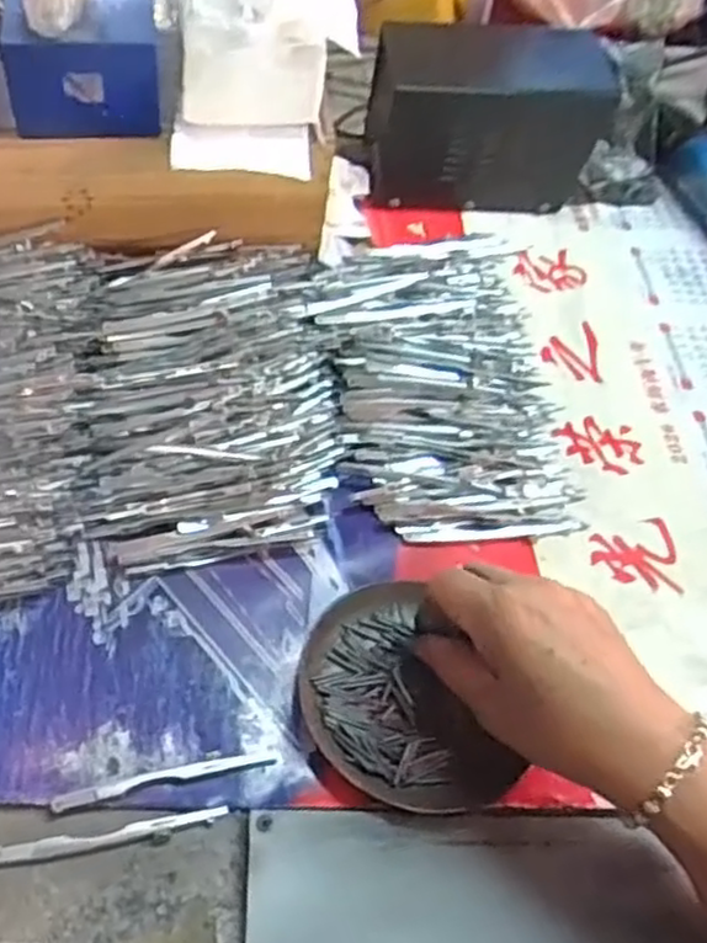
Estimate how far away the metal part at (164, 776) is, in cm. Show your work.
Endpoints: (49, 805), (274, 754)
Actual size ≈ 10.7 cm
Apparent size = √((274 - 49)² + (805 - 754)²) = 231 px
Focal length ≈ 840 px
Distance from the camera = focal length × actual size / apparent size = 840 × 10.7 / 231 = 38.9 cm
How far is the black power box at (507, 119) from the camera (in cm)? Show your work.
Endpoints: (364, 121), (614, 121)
Actual size ≈ 19.0 cm
Apparent size = 614 - 364 = 250 px
Distance from the camera = focal length × actual size / apparent size = 840 × 19.0 / 250 = 63.8 cm
